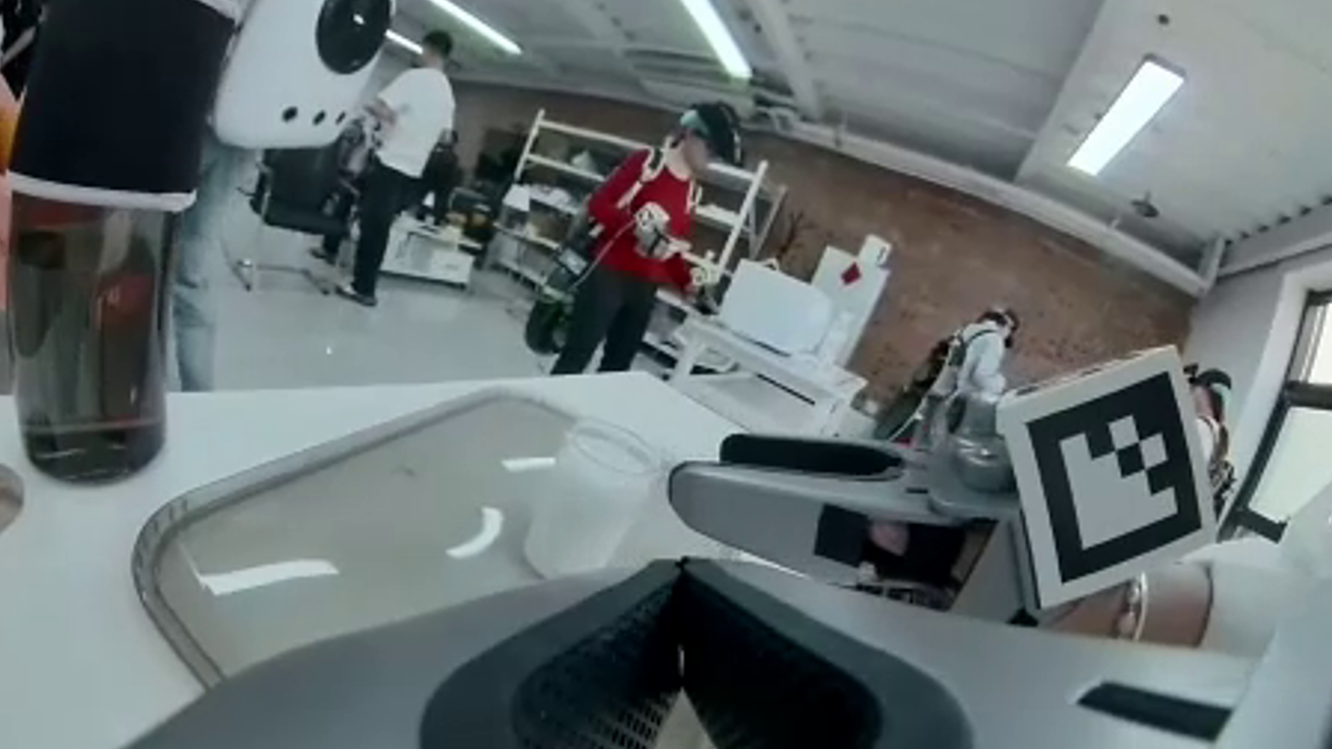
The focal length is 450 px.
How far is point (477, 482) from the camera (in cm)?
28.9
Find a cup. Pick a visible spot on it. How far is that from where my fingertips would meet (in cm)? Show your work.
Where the fingertips would meet: at (712, 543), depth ≈ 11.0 cm
Cup: at (596, 491), depth ≈ 22.6 cm
Forward = object depth − fingertip depth = 22.6 − 11.0 = 11.6 cm
Right of the fingertips ≈ -5.2 cm
Down from the fingertips ≈ 2.8 cm
Total distance = √(forward² + right² + down²) = √(11.6² + (-5.2)² + 2.8²) = 13.0 cm
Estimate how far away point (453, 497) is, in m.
0.26
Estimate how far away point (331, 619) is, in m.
0.15
